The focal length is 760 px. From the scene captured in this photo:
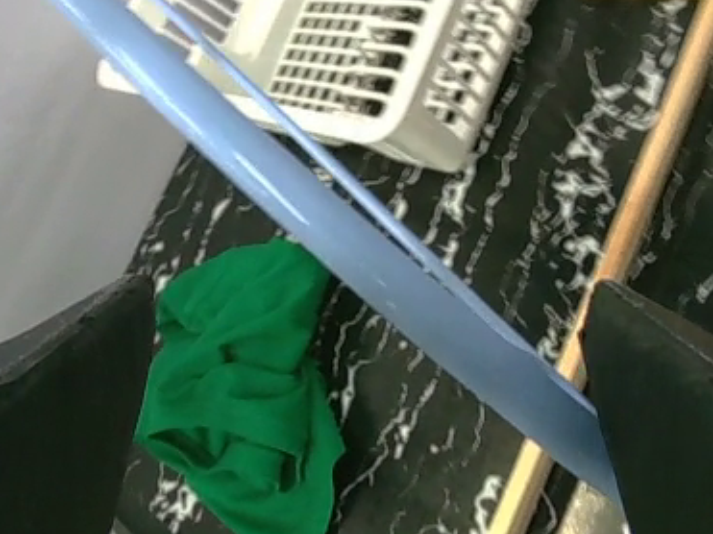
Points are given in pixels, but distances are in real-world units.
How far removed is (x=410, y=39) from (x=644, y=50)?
0.738 ft

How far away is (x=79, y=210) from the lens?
0.868 m

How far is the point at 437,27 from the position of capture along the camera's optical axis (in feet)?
1.723

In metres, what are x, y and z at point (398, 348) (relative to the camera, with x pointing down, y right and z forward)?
(0.068, 0.036, 0.644)

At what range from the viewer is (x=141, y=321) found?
14.5cm

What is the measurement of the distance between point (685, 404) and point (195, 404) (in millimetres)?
591

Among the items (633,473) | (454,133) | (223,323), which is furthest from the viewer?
(223,323)

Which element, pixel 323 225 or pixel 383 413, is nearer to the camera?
pixel 323 225

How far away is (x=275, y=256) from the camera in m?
0.679

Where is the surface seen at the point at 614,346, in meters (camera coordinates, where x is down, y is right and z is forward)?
(0.014, 0.044, 0.130)

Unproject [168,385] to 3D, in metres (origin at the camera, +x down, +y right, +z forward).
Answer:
(0.103, -0.166, 0.678)

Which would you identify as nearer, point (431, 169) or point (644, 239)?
point (644, 239)

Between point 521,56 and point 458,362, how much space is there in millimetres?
571

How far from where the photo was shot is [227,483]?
27.21 inches

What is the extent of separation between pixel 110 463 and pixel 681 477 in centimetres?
9.0

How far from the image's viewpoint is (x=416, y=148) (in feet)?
1.956

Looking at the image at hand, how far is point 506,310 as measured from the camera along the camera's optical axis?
594mm

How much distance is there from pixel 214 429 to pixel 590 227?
14.27 inches

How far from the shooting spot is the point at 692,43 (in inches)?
20.17

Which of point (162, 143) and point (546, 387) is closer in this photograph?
point (546, 387)

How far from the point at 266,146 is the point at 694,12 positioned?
0.542 m

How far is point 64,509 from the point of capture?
112 mm

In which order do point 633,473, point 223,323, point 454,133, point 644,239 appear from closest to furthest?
1. point 633,473
2. point 644,239
3. point 454,133
4. point 223,323
